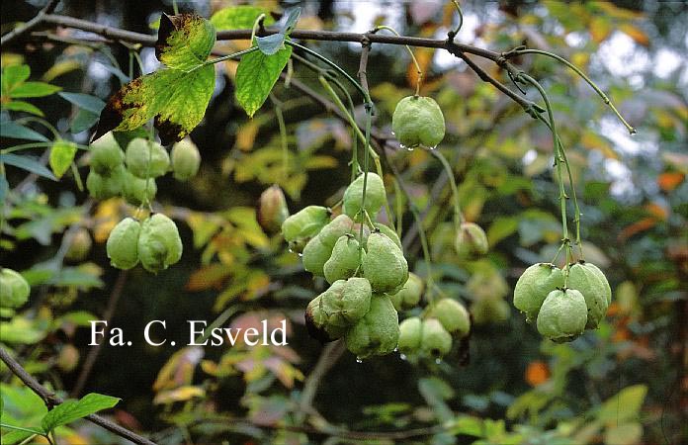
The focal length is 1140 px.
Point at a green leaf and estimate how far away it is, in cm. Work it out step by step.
Pixel: (160, 103)
Endpoints: (98, 123), (214, 88)
Span in pixels = sqrt((214 - 98)**2 + (123 - 88)**2) = 121 px
Actual span ~ 6.3 cm
Distance = focal length * actual span / span in pixels = 1140 * 6.3 / 121 = 59.4 cm
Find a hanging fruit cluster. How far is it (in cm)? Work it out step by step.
Pixel: (367, 278)
Endpoints: (272, 193), (432, 355)
Span in pixels = sqrt((432 - 272)**2 + (355 - 193)**2) = 228 px
Actual span ~ 12.1 cm
Distance = focal length * actual span / span in pixels = 1140 * 12.1 / 228 = 60.5 cm
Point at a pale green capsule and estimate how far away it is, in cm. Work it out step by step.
Pixel: (589, 292)
Endpoints: (578, 263), (600, 320)
Span in pixels = sqrt((600 - 578)**2 + (320 - 263)**2) = 61 px
Actual span ~ 3.4 cm
Distance = focal length * actual span / span in pixels = 1140 * 3.4 / 61 = 63.5 cm
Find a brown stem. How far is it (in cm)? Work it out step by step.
Pixel: (327, 38)
Endpoints: (43, 18), (541, 109)
Span in pixels = sqrt((541 - 43)**2 + (109 - 18)**2) = 506 px
Actual span ~ 30.0 cm
Distance = focal length * actual span / span in pixels = 1140 * 30.0 / 506 = 67.6 cm
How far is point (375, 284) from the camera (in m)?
0.596
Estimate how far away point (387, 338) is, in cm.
59.4
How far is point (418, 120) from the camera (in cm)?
65.9
